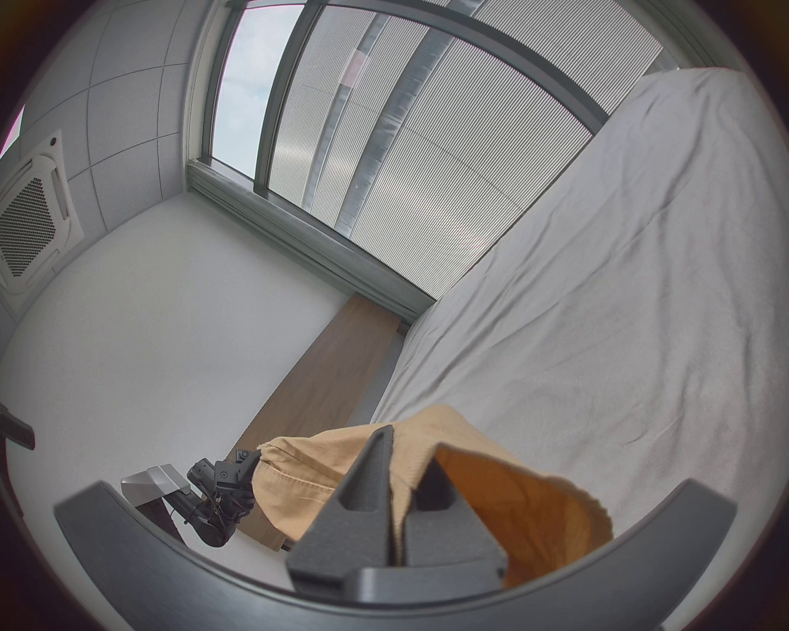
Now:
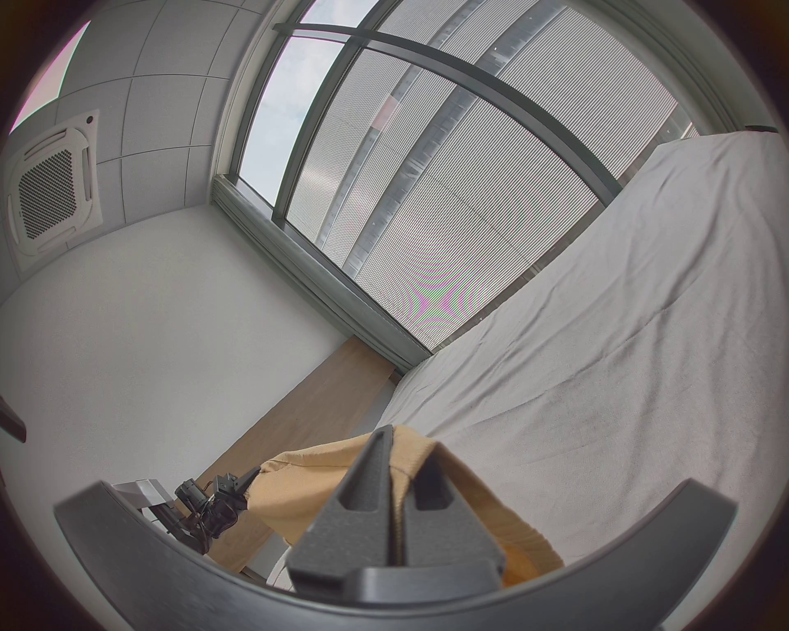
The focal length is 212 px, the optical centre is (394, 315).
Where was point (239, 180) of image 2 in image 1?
[213, 160]
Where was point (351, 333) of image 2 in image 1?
[353, 291]
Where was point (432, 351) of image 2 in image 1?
[435, 298]
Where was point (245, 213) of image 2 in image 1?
[225, 190]
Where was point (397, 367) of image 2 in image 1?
[404, 318]
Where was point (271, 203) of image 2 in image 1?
[251, 176]
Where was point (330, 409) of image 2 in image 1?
[344, 366]
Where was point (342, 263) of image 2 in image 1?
[332, 225]
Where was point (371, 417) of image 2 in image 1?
[385, 369]
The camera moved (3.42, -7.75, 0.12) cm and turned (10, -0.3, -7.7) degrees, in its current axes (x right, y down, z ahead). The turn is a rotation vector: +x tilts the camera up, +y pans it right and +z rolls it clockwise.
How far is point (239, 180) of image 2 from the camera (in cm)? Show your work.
Same point in image 1: (213, 160)
Lens distortion: too large to triangulate
Estimated depth ≈ 163.0 cm
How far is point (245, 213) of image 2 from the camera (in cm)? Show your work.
Same point in image 1: (225, 190)
Lens distortion: too large to triangulate
Estimated depth ≈ 143.1 cm
